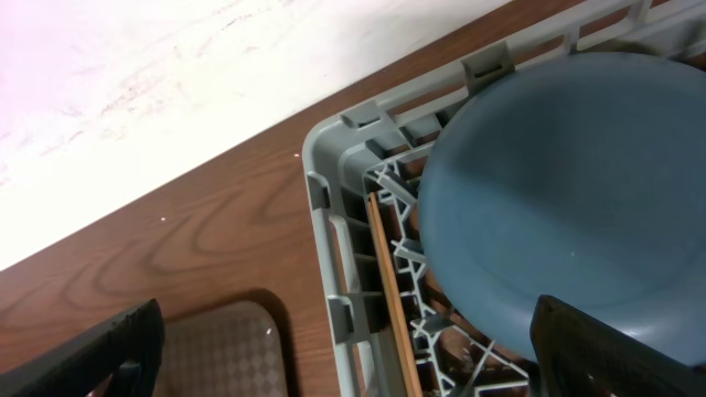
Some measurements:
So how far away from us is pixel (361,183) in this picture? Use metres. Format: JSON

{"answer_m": 0.345}

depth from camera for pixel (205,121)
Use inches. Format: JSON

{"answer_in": 16.1}

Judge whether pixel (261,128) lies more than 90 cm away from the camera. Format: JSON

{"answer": false}

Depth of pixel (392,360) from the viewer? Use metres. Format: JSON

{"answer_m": 0.279}

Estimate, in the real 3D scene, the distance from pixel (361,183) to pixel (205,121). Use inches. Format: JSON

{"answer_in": 8.0}

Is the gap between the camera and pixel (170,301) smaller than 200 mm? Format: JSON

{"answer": false}

